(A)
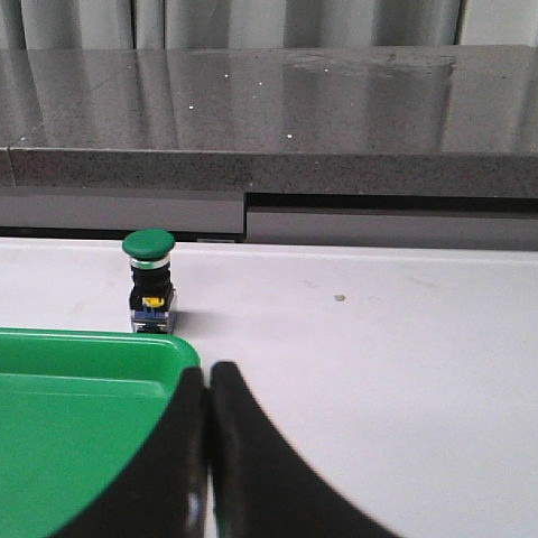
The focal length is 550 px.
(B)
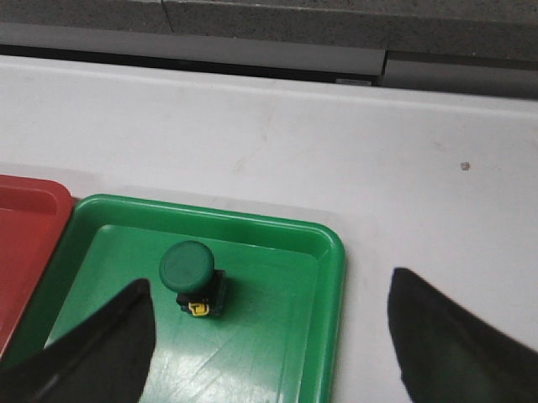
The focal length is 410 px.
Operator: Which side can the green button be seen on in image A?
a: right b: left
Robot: b
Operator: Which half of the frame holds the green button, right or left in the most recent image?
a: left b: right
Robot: a
